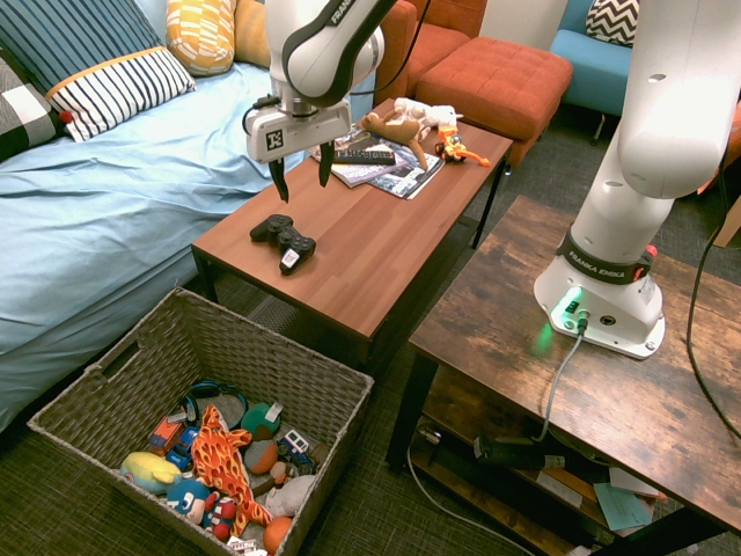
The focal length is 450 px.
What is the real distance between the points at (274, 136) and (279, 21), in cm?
17.0
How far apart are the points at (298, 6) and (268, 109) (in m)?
0.158
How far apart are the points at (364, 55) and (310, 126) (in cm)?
19.0
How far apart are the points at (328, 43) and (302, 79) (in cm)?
5.5
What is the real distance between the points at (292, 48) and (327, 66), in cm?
5.1
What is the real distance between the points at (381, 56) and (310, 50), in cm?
15.3
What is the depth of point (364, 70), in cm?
63.6
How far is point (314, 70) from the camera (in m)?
0.574
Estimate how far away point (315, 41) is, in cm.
56.0
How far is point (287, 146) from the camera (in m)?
0.772
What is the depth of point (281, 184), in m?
0.819
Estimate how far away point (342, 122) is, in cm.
81.9
